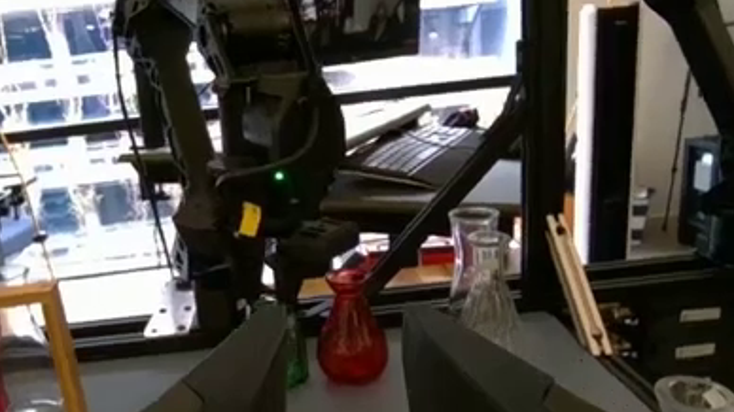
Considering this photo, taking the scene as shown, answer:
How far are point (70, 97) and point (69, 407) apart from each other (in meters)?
2.911

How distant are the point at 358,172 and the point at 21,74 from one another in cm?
255.8

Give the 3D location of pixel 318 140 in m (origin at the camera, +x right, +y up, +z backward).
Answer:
(-0.038, 0.049, -0.464)

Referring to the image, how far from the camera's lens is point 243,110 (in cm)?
50.0

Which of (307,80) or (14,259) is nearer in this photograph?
(307,80)

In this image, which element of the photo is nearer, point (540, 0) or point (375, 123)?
point (540, 0)

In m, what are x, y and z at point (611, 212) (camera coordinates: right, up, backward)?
(0.761, -0.023, -2.040)

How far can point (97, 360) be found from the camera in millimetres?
622

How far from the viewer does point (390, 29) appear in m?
1.244

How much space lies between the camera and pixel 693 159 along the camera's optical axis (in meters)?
3.244

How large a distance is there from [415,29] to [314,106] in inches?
37.74

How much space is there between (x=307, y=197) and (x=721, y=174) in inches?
19.17

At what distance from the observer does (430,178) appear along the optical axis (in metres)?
1.007

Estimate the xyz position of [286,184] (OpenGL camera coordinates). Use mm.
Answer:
(-64, 17, -481)

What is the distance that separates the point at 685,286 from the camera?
28.30 inches

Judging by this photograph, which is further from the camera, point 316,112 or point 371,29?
point 371,29

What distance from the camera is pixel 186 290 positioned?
0.746 metres

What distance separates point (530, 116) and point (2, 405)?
0.587 m

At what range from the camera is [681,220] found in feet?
11.070

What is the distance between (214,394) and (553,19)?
0.622 meters

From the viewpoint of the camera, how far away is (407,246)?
66.2cm

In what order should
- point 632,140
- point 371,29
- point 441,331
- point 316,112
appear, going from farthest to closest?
point 632,140
point 371,29
point 316,112
point 441,331

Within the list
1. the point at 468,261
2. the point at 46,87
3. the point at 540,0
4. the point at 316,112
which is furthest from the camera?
the point at 46,87
